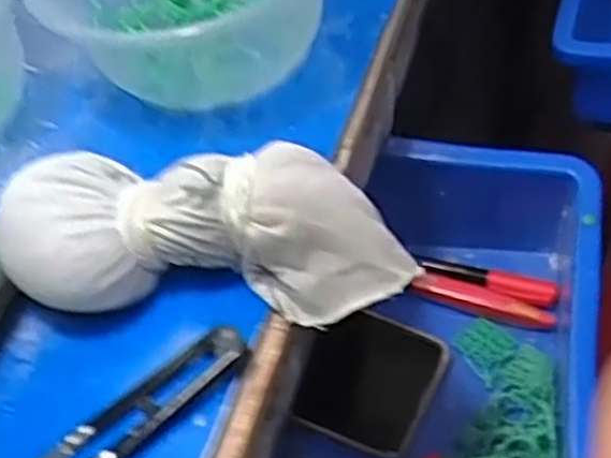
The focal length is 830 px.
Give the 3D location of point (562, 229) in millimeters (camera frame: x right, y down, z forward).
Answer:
(147, 0, 466)

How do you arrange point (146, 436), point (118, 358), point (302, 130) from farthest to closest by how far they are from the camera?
1. point (302, 130)
2. point (118, 358)
3. point (146, 436)

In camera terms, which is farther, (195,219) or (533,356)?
(533,356)

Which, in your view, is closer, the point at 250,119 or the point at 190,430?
the point at 190,430

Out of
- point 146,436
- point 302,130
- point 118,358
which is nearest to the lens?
point 146,436

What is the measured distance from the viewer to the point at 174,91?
38.7 centimetres

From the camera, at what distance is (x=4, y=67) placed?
1.412 ft

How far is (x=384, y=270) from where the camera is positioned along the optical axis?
1.027 ft

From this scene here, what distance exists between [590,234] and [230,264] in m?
0.192

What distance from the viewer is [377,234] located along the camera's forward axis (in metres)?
0.315

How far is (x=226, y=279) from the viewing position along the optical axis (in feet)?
1.067

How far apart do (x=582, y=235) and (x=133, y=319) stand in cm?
22.4

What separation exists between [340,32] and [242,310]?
16.8cm

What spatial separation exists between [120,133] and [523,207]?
0.718ft

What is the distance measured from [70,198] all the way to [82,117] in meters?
0.111

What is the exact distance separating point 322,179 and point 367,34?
0.425 feet

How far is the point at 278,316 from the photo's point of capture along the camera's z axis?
1.037ft

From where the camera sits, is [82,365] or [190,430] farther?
[82,365]

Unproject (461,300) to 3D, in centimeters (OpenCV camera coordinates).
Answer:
(8.9, 4.1, 46.6)

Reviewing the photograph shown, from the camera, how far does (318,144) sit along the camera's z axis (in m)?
0.374

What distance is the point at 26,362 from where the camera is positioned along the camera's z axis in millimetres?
321

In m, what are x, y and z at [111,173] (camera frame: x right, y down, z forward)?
(-0.071, -0.019, 0.322)

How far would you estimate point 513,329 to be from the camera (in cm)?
45.5
